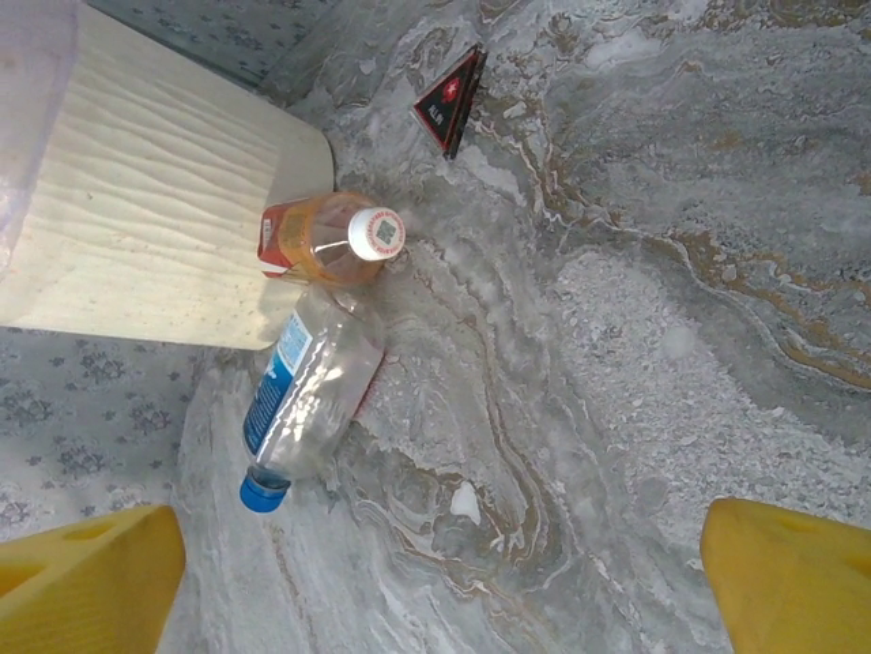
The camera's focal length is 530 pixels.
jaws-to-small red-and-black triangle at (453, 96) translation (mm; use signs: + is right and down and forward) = [10, -62, 274]
